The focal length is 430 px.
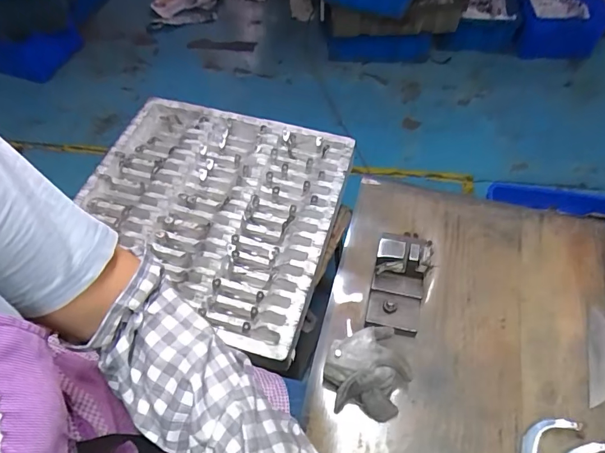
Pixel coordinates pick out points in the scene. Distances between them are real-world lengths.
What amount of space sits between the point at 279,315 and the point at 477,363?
374 millimetres

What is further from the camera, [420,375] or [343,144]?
[343,144]

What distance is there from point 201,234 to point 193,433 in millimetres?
606

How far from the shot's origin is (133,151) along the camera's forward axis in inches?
39.62

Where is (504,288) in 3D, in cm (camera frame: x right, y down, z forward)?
(26.2, 8.1, 55.9)

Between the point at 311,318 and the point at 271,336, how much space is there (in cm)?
58.9

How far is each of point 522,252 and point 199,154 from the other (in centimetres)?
70.7

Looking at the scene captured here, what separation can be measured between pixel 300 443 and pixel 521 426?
282mm

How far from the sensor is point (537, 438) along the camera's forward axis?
46.1 centimetres

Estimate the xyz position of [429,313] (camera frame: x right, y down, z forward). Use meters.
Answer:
(0.158, 0.108, 0.533)

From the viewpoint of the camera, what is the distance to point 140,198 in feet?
3.091

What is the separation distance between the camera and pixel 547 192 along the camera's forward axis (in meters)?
1.478

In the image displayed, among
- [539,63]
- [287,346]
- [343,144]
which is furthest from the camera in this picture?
[539,63]

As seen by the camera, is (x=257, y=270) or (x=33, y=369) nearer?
(x=33, y=369)

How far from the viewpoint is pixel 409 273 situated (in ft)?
1.746

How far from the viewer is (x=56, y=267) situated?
285 mm

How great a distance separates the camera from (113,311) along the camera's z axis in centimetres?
31.7

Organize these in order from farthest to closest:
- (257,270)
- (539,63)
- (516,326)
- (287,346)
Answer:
1. (539,63)
2. (257,270)
3. (287,346)
4. (516,326)

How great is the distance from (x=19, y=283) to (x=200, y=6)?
221.0cm

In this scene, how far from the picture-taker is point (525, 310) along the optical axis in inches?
21.34

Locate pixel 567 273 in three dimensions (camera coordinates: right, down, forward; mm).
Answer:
(350, 63, 568)

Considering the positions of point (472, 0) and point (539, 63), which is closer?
point (539, 63)

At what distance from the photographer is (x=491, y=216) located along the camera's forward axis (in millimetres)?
614
